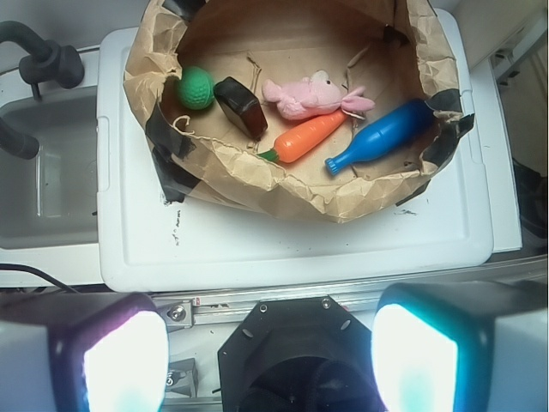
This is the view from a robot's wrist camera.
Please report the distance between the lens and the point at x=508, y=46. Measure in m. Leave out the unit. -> 0.252
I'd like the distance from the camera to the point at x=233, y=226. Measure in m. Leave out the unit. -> 0.290
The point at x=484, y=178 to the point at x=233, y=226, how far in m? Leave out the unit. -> 0.273
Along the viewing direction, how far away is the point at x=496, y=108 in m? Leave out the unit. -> 0.292
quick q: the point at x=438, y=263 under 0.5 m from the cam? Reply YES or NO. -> YES.
